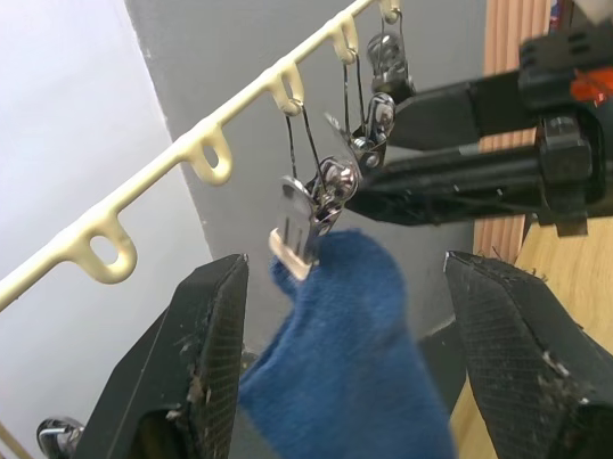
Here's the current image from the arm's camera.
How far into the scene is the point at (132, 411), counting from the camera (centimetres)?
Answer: ~5.9cm
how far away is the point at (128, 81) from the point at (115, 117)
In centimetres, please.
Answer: ~6.2cm
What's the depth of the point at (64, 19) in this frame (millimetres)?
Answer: ~590mm
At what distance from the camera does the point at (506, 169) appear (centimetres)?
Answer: ~13.1cm
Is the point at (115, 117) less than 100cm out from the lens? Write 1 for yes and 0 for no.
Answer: 1
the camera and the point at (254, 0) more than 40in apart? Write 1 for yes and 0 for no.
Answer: 0
